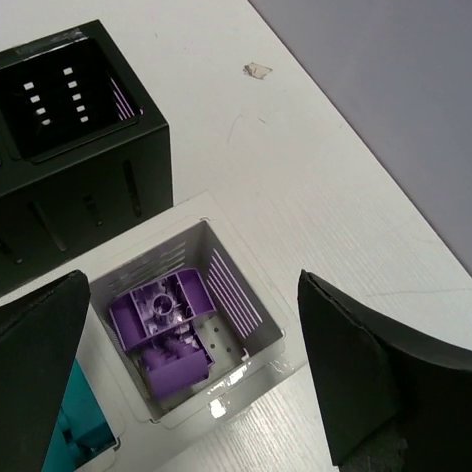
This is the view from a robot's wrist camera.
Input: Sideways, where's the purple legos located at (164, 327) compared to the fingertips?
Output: 2.1 cm to the left
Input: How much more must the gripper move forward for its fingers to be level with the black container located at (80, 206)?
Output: 10.0 cm
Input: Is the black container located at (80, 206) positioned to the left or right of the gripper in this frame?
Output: left
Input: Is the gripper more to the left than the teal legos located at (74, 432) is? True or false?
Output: false
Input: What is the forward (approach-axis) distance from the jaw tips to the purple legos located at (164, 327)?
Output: 2.7 cm
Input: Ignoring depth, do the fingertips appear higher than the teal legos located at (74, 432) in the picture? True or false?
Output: true
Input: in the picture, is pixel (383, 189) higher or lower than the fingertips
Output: higher
